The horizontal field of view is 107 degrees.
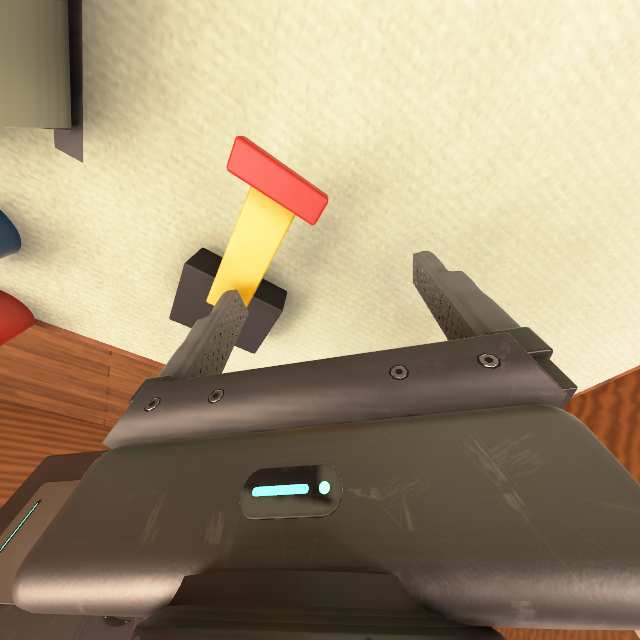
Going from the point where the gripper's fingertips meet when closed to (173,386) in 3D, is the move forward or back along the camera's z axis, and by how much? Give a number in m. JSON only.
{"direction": "back", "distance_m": 0.078}

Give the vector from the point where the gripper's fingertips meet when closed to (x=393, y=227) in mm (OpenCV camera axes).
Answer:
(62, -58, 53)

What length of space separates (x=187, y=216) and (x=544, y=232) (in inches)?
12.19

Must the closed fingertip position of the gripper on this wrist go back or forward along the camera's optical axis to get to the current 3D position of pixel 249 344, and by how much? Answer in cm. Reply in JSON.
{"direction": "forward", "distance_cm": 9.4}

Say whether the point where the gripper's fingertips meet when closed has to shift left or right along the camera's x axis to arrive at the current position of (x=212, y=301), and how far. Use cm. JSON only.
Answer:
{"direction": "left", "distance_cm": 8.1}

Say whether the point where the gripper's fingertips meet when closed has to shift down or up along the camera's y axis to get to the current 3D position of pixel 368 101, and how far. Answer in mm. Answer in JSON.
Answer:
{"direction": "up", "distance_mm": 122}

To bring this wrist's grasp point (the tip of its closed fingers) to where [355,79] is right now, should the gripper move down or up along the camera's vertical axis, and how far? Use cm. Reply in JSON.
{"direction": "up", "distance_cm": 13.1}

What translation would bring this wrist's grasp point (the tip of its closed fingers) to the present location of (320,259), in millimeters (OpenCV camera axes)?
(-2, -35, 72)

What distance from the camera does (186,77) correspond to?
15.0 centimetres

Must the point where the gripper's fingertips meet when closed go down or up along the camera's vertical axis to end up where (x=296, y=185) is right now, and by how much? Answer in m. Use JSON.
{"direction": "up", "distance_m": 0.044}

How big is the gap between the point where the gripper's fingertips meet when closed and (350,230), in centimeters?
8.3

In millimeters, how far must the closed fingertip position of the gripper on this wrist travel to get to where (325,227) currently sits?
80

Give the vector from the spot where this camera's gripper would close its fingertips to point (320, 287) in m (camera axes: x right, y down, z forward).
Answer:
(-0.002, -0.011, 0.091)

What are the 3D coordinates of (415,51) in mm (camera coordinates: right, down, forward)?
(57, -162, 141)

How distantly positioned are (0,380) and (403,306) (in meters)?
2.764

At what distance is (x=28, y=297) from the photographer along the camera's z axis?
0.843ft

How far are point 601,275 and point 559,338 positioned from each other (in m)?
0.083

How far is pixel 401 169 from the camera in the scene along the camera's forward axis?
17.8cm

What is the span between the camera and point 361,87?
0.151 m

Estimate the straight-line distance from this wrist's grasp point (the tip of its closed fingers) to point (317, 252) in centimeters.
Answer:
7.9
